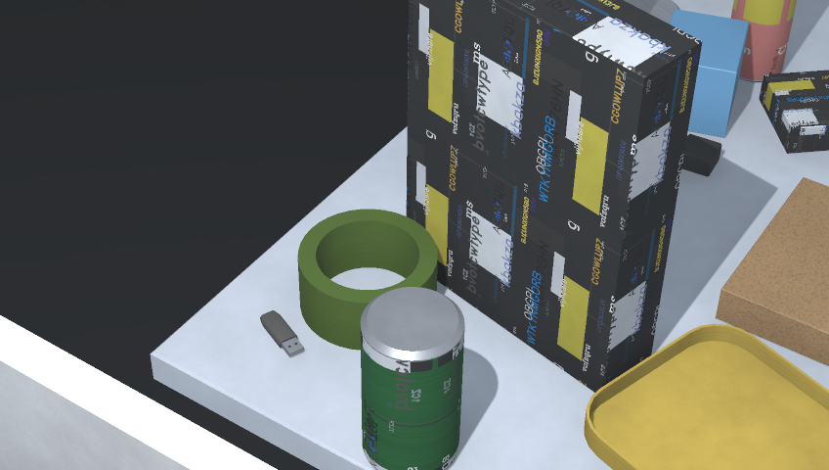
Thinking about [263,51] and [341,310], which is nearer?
[341,310]

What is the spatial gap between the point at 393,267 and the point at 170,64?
143.2 centimetres

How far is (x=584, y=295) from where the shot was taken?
1.04m

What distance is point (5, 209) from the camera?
2239 mm

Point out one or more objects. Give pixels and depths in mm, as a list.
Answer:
- can (412, 379): 954 mm
- charger (701, 155): 1260 mm

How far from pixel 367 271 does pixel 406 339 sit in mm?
231

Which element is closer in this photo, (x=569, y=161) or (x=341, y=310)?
(x=569, y=161)

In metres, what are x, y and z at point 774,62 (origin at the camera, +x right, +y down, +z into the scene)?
(0.318, -0.153, 1.354)

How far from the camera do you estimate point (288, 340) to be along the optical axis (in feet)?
3.65

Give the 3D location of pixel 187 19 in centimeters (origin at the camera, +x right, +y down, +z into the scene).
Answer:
(-38.9, -36.8, 261.9)

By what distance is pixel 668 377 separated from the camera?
109.3 cm

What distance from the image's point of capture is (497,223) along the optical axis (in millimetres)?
1076

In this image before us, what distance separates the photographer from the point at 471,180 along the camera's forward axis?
107.5 centimetres

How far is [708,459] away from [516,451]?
0.13 metres

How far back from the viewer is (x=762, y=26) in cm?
132.7

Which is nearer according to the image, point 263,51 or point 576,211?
point 576,211

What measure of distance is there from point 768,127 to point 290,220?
3.384ft

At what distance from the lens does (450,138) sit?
3.512 ft
